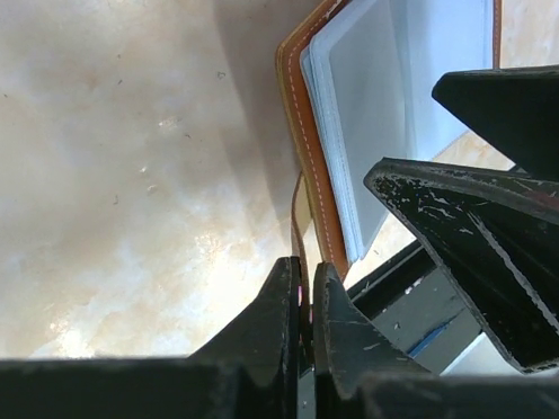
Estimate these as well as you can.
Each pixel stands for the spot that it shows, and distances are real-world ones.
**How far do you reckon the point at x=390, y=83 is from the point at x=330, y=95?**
Estimated: 5.1 cm.

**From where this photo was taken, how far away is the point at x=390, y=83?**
The camera is 19.5 cm from the point at x=390, y=83.

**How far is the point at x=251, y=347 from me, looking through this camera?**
Approximately 8.2 cm.

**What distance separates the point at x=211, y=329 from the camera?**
Maybe 20.6 cm.

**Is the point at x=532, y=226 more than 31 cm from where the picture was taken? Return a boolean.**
false

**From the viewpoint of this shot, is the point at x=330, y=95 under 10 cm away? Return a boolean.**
false

